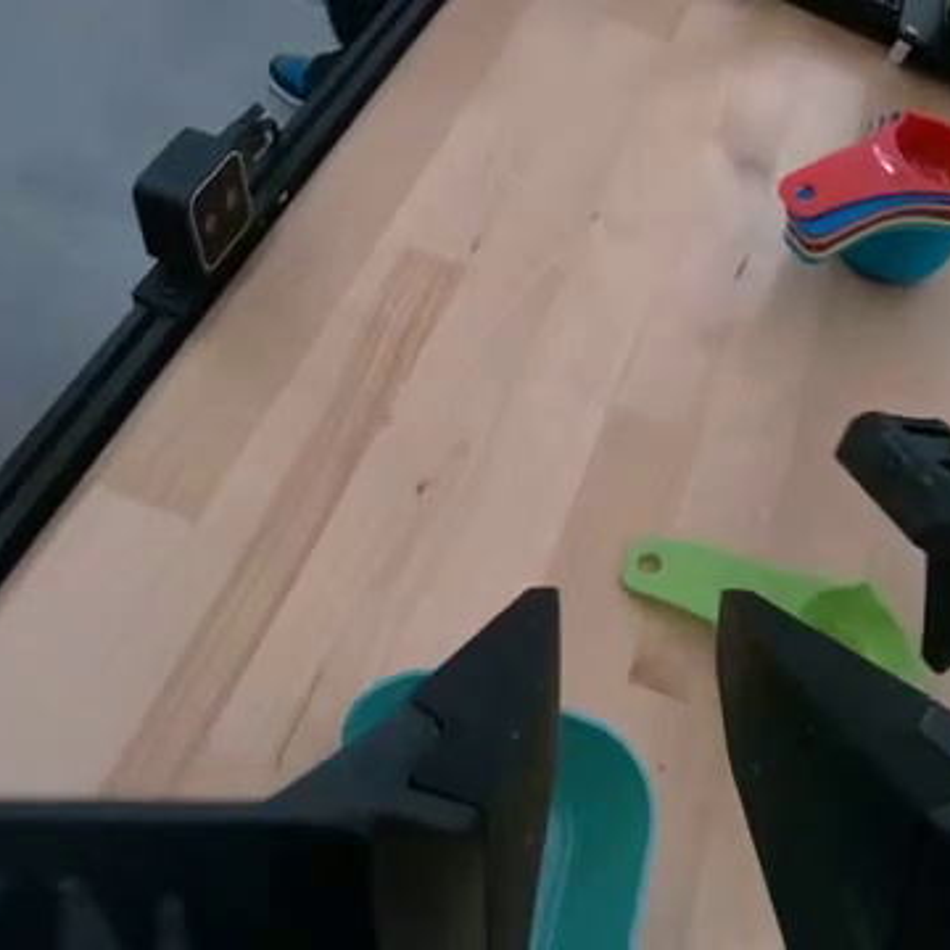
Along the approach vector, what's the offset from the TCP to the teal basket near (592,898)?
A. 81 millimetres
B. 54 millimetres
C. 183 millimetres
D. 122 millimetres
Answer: D. 122 millimetres
